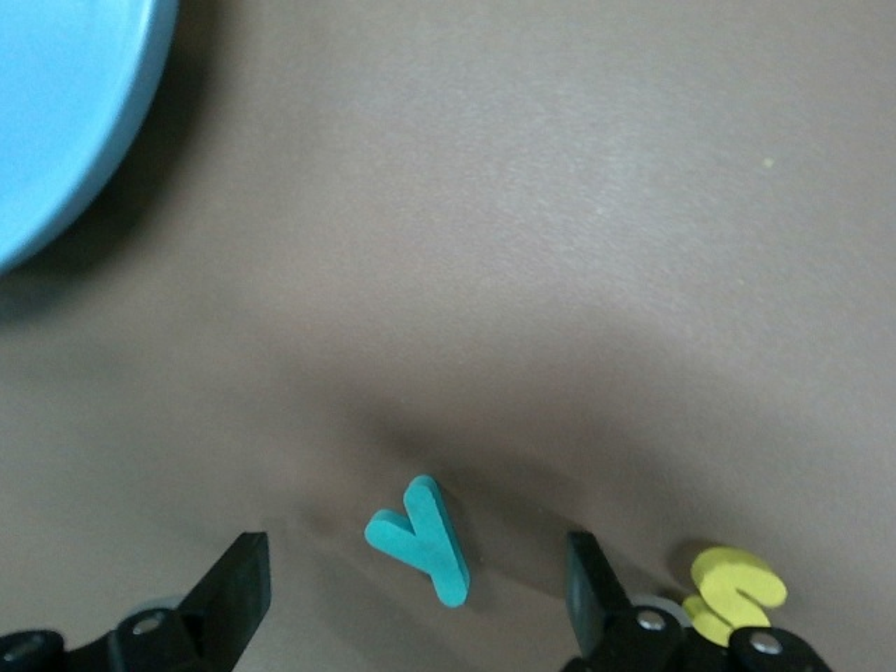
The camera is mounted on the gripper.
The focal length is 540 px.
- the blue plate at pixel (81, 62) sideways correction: left 9cm
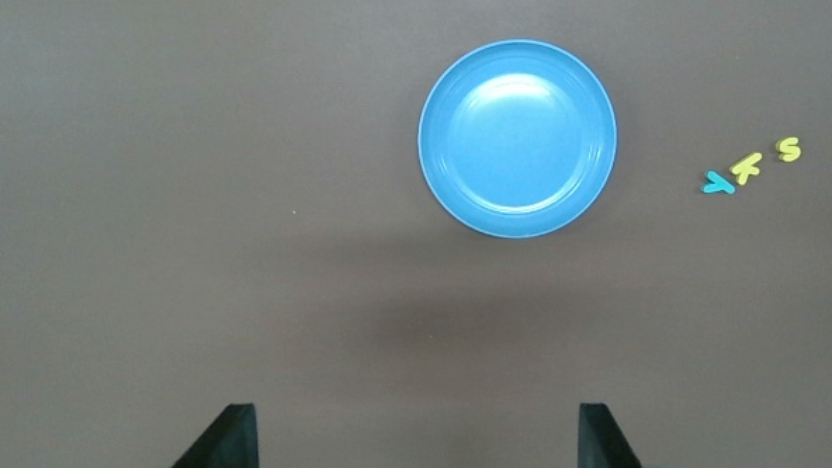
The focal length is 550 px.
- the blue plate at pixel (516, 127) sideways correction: right 7cm
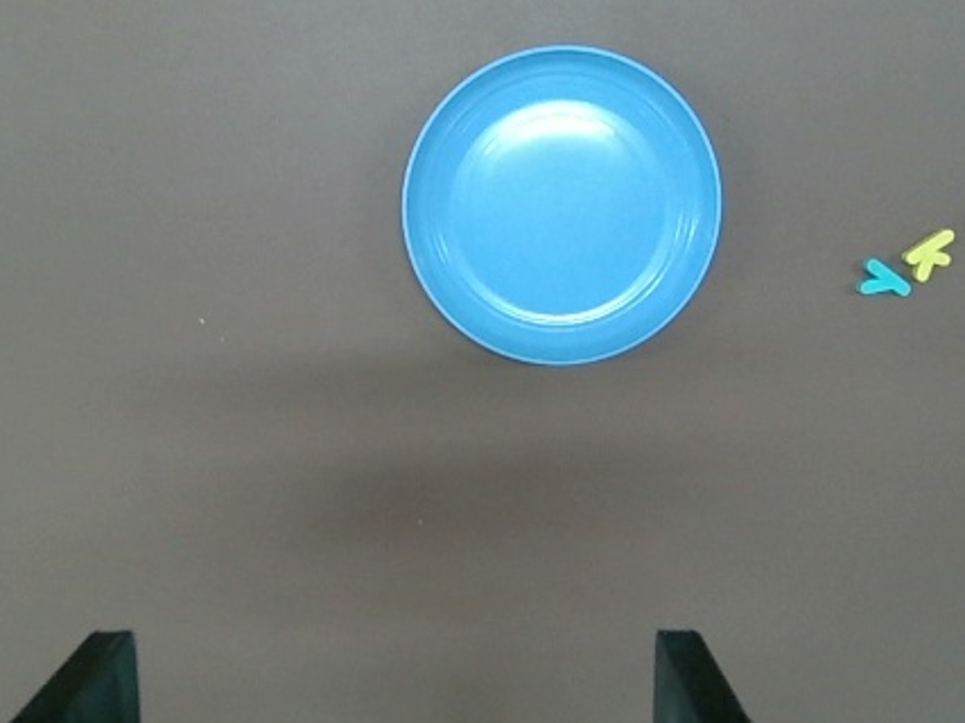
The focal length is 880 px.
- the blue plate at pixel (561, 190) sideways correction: right 8cm
